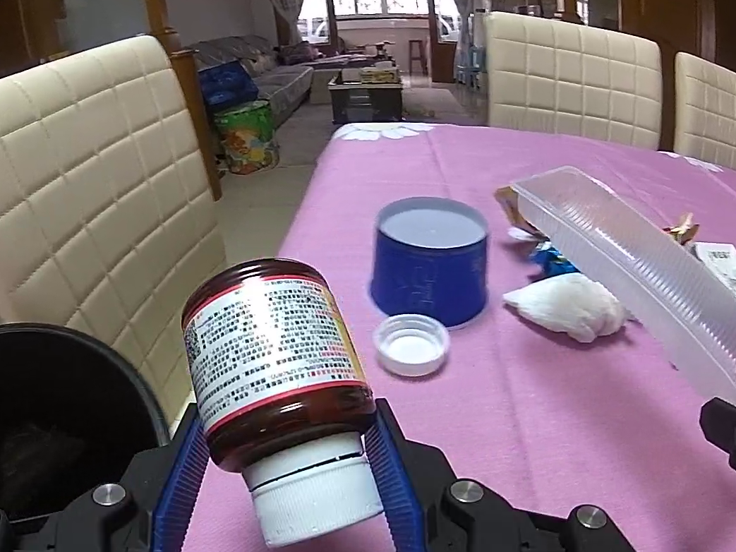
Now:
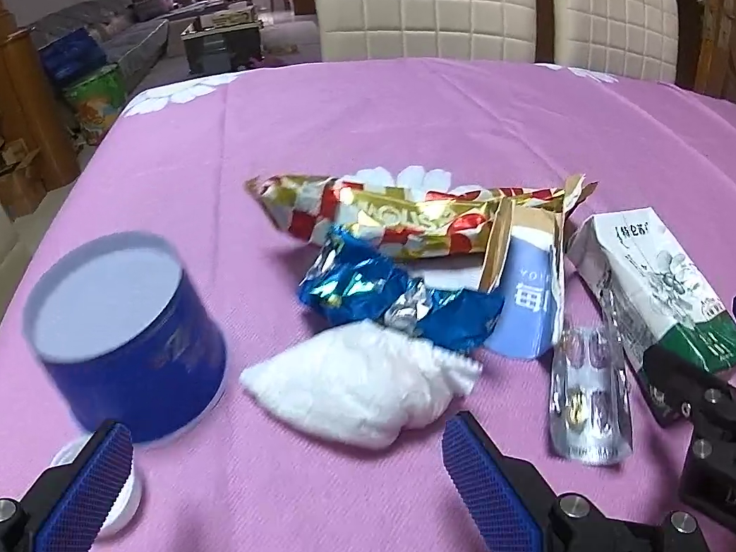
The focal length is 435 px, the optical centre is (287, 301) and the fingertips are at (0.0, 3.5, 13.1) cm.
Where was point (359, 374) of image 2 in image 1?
[580, 294]
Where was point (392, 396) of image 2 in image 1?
[599, 306]
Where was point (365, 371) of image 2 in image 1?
[584, 293]
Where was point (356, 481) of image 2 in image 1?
[575, 357]
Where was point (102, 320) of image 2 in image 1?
[437, 235]
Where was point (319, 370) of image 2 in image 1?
[555, 292]
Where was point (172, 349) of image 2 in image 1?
[477, 265]
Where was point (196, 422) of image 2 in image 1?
[473, 321]
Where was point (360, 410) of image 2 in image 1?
[582, 312]
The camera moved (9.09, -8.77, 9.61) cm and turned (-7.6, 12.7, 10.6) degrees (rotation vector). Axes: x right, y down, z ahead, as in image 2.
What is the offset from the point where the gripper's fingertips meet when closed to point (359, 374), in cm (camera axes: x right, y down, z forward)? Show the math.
Match in image 1: (580, 294)
Lens distortion: too large to triangulate
Depth by eye ≈ 14.8 cm
Right of the camera = (x − centre x) × depth ÷ focal length = (359 − 287) × 14.8 ÷ 435 = 2.4 cm
Down from the camera = (y − centre y) × depth ÷ focal length = (374 − 301) × 14.8 ÷ 435 = 2.5 cm
Offset = (right, down, depth) − fingertips = (2.4, 2.5, 14.8) − (0.0, 3.5, 13.1) = (2.4, -1.0, 1.7) cm
Is that point where the fingertips would close? no
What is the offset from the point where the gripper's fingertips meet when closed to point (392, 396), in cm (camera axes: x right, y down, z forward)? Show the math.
Match in image 1: (599, 306)
Lens distortion: too large to triangulate
Depth by eye ≈ 14.2 cm
Right of the camera = (x − centre x) × depth ÷ focal length = (392 − 287) × 14.2 ÷ 435 = 3.4 cm
Down from the camera = (y − centre y) × depth ÷ focal length = (396 − 301) × 14.2 ÷ 435 = 3.1 cm
Offset = (right, down, depth) − fingertips = (3.4, 3.1, 14.2) − (0.0, 3.5, 13.1) = (3.4, -0.4, 1.1) cm
Is that point where the fingertips would close? maybe
